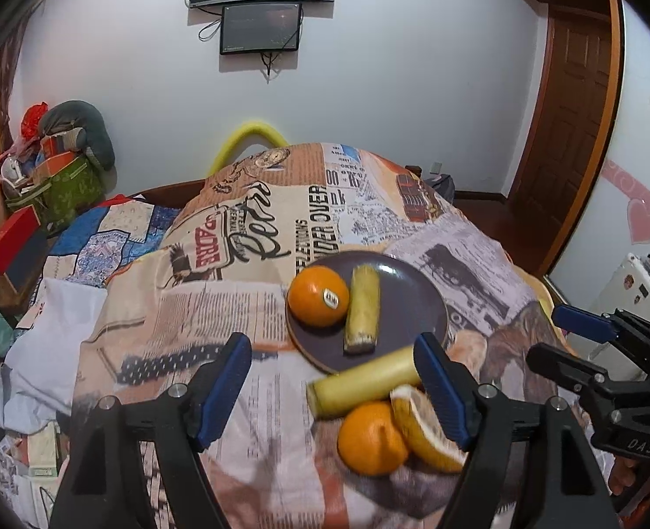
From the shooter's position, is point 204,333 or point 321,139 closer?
point 204,333

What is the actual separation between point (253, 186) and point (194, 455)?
0.565 metres

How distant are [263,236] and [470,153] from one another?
1.936 metres

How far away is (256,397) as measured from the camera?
8.76 inches

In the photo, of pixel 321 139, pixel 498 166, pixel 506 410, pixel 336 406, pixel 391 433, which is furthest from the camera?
pixel 498 166

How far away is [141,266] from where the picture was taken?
34.5cm

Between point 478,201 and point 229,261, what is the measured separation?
229.6cm

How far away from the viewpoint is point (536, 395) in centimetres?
21.9

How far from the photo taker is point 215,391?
0.074 m

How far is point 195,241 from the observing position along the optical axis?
15.56 inches

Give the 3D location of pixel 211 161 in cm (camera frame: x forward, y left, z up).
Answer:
(136.8, 65.2, 59.0)

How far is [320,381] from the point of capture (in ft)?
0.718

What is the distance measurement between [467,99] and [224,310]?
197.3 cm

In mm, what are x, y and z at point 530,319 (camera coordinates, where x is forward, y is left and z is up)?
(331, -325, -87)

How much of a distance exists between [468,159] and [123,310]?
2.200 meters

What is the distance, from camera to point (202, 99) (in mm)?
1126

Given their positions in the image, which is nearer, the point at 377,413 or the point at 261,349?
the point at 377,413

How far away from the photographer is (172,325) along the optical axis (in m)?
0.288

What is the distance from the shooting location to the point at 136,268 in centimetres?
34.1

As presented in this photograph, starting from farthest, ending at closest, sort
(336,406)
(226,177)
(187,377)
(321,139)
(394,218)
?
1. (321,139)
2. (226,177)
3. (394,218)
4. (187,377)
5. (336,406)

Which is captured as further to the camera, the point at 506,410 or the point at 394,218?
the point at 394,218

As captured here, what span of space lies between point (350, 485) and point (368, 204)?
52.4cm

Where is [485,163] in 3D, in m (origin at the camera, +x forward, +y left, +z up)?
(1.812, -1.303, 0.834)
